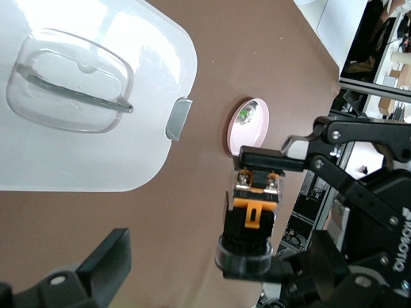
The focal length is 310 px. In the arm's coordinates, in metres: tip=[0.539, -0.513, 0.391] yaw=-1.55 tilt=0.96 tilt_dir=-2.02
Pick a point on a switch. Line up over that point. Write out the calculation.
Switch: at (252, 210)
Where the gripper would land: (36, 131)
Offset right in the picture ≈ 0.026 m
Offset up in the picture ≈ 0.008 m, ignoring height (the point only appears below the landing spot because of the viewpoint)
Picture right, in the arm's axes = (cos(yaw), sin(yaw)) = (cos(-1.55), sin(-1.55)) = (0.021, -1.000)
Picture up, in the arm's axes = (-sin(yaw), cos(yaw)) = (1.000, 0.021)
Move = offset right * picture right + offset up * picture up = 0.026 * (0.021, -1.000) + 0.008 * (1.000, 0.021) = (0.009, -0.026) m
Goal = tip + move = (0.539, -0.513) + (0.009, -0.026) = (0.548, -0.539) m
Distance to move = sqrt(0.009^2 + (-0.026)^2) = 0.028 m
Lined up already (within 0.02 m)? 0.028 >= 0.02, so no
